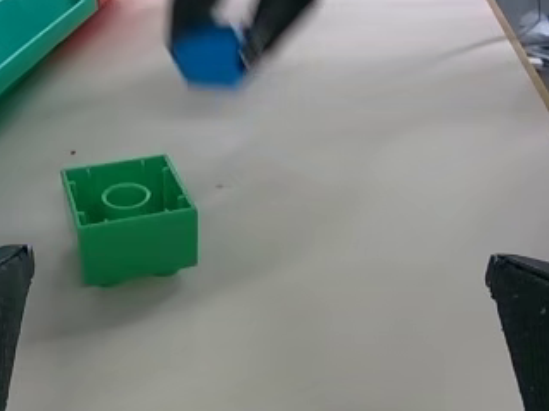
the small blue block seen at (205,55) depth value: 0.241 m
required jaw opening for the green block seen at (136,219): 0.031 m
the small blue block seen at (205,55) ↔ the green block seen at (136,219) distance: 0.089 m
